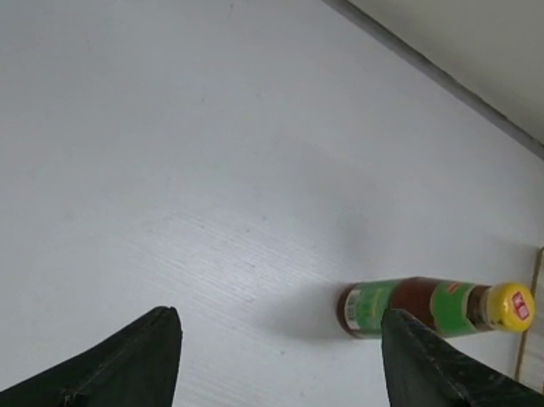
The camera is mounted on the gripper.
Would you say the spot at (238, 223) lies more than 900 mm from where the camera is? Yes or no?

No

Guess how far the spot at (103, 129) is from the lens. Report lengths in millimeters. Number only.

436

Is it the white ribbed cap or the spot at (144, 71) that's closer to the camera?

White ribbed cap not visible

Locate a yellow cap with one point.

(510, 308)

